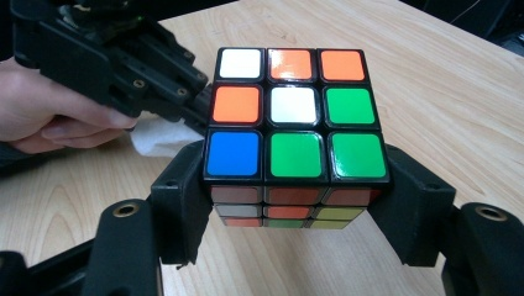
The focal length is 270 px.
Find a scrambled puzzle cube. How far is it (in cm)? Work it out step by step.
Position in the image: (297, 172)
Opposite edges: (206, 136), (381, 140)
Size in pixels = √((381 − 206)² + (140 − 136)²) = 175 px
True size ≈ 4.8 cm
Distance = focal length × true size ÷ size in pixels = 270 × 4.8 ÷ 175 = 7.4 cm
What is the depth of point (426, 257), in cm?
6.8
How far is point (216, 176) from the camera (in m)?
0.068
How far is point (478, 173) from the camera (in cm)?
20.3
